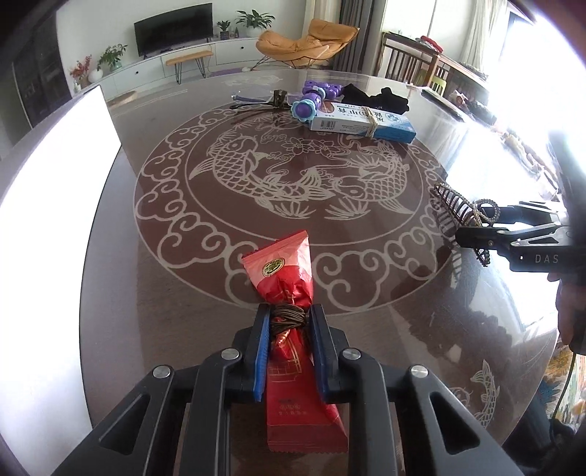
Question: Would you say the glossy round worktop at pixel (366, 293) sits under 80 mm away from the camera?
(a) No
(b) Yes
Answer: (a)

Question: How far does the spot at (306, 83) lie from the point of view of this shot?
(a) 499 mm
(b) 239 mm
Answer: (b)

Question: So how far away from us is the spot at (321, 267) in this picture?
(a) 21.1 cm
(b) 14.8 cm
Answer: (b)

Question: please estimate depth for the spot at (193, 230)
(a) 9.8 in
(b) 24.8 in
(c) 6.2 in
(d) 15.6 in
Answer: (c)

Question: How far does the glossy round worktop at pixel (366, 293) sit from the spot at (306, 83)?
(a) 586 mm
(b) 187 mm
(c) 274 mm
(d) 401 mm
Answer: (c)

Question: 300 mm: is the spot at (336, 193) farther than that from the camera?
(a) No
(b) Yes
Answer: (a)

